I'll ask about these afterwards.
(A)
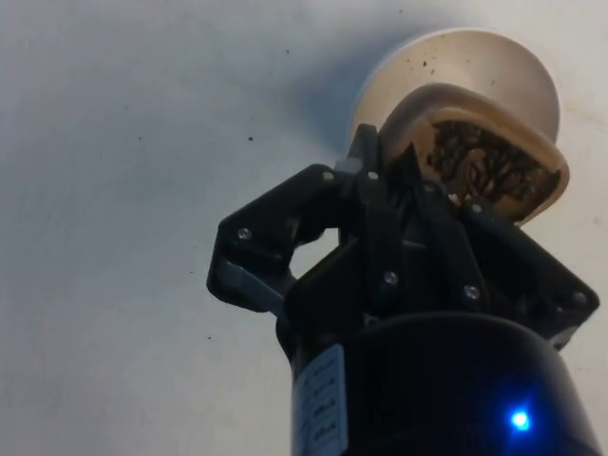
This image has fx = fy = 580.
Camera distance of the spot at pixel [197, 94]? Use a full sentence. The spot at pixel [197, 94] has a depth from the camera of 368 millimetres.
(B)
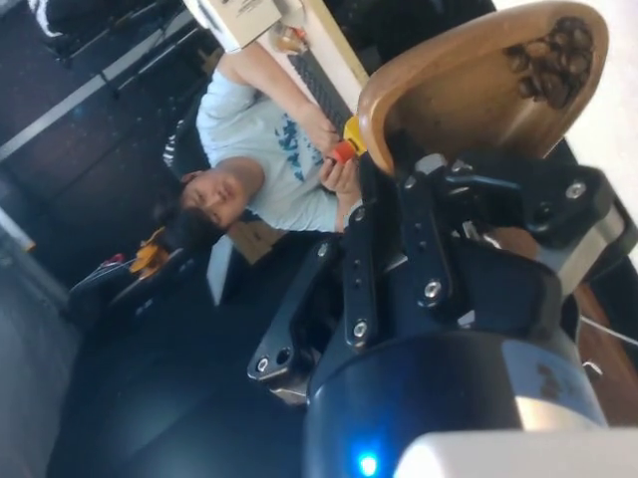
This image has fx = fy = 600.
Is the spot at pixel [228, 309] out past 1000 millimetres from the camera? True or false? true
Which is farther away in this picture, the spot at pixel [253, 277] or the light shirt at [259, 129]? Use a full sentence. Out of the spot at pixel [253, 277] and the light shirt at [259, 129], the one further from the camera is the spot at pixel [253, 277].
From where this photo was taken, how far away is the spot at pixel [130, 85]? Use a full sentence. The spot at pixel [130, 85] sits 4238 millimetres from the camera.
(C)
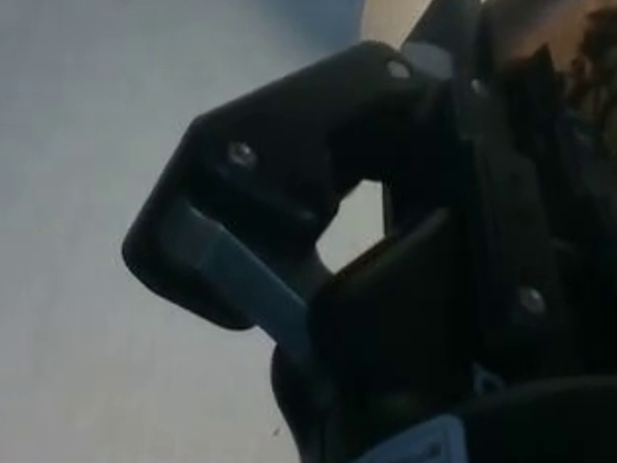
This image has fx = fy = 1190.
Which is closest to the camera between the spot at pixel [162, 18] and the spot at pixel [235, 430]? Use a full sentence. Between the spot at pixel [235, 430] and the spot at pixel [162, 18], the nearer to the camera turns out to be the spot at pixel [162, 18].
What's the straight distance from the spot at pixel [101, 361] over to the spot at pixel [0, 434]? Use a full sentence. The estimated distance from the spot at pixel [0, 434] to the spot at pixel [101, 361] is 53 millimetres.
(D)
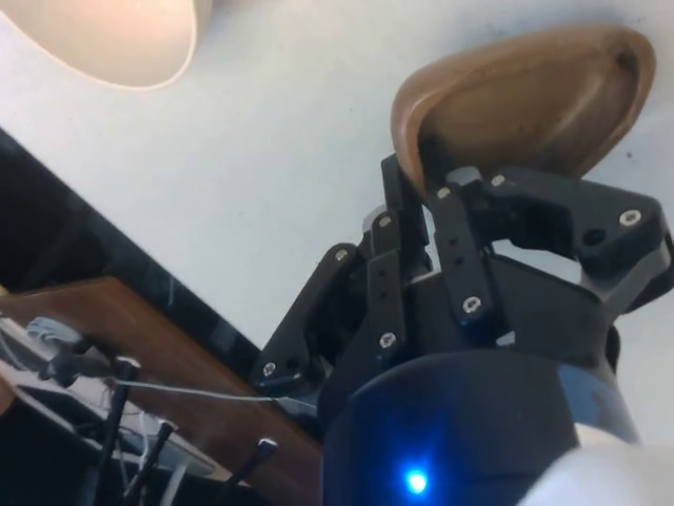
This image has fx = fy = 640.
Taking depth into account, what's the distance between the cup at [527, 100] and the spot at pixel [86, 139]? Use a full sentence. The estimated distance from the spot at pixel [86, 139] to the cup at [527, 100] is 354 millimetres.
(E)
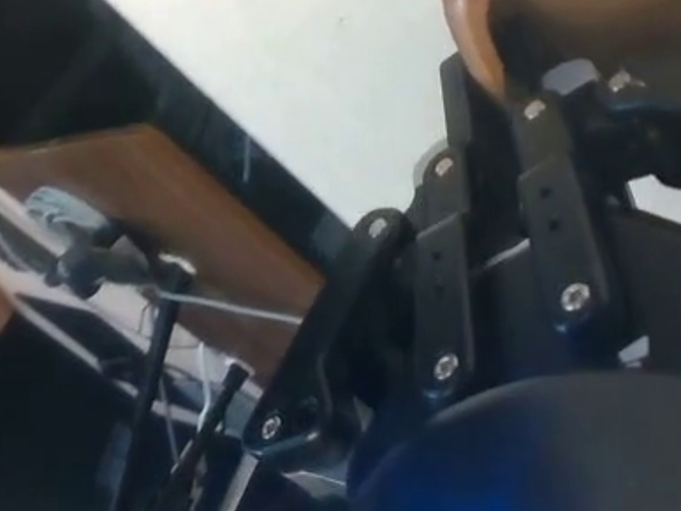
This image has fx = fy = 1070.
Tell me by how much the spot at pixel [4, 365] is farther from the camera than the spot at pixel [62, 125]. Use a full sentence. The spot at pixel [4, 365] is more remote from the camera than the spot at pixel [62, 125] by 1647 millimetres.
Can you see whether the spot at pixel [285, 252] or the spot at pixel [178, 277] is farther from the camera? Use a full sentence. Comparing the spot at pixel [285, 252] with the spot at pixel [178, 277], the object at greater depth is the spot at pixel [178, 277].
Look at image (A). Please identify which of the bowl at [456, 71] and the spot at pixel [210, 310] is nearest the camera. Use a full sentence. Of the bowl at [456, 71] and the spot at pixel [210, 310], nearest the camera position is the bowl at [456, 71].
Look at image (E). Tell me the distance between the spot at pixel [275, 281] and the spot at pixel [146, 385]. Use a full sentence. The spot at pixel [146, 385] lies at a distance from the spot at pixel [275, 281] of about 189 millimetres.
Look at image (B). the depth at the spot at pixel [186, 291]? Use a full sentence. The camera depth at the spot at pixel [186, 291] is 3774 millimetres.
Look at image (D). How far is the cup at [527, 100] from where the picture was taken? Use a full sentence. Relative to the camera, the cup at [527, 100] sits at a depth of 226 millimetres.
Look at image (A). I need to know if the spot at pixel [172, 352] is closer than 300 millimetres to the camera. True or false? false
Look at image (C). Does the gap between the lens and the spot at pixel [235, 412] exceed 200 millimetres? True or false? true
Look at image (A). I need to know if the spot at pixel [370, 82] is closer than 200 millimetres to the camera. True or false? false
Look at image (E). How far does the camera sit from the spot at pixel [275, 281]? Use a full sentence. In camera coordinates, the spot at pixel [275, 281] has a depth of 912 millimetres.
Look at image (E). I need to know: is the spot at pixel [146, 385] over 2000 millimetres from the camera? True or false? false
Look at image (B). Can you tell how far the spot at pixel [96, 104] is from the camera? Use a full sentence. The spot at pixel [96, 104] is at a depth of 4204 millimetres.
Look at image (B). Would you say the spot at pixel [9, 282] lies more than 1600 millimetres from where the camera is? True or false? true
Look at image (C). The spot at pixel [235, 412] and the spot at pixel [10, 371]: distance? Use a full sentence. Measured point to point, the spot at pixel [235, 412] and the spot at pixel [10, 371] are 90 millimetres apart.
